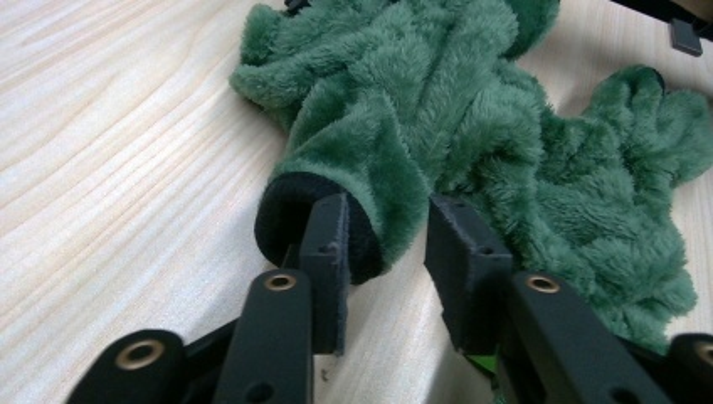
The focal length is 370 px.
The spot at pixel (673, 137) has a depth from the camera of 8 in.
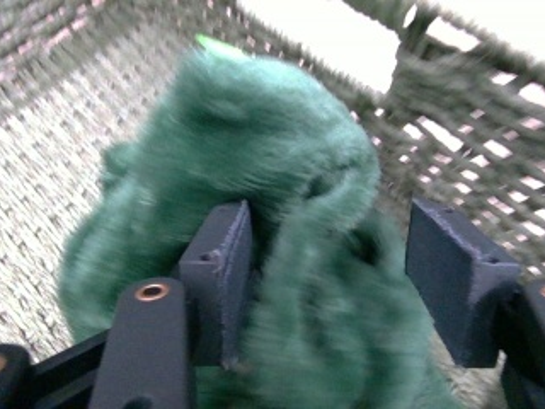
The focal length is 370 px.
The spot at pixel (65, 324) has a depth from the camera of 8 in.
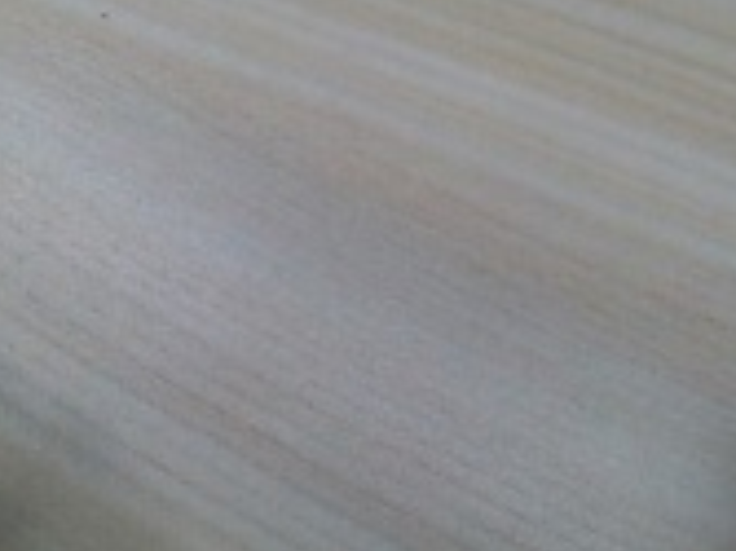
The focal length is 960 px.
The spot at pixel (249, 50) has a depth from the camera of 5 in.
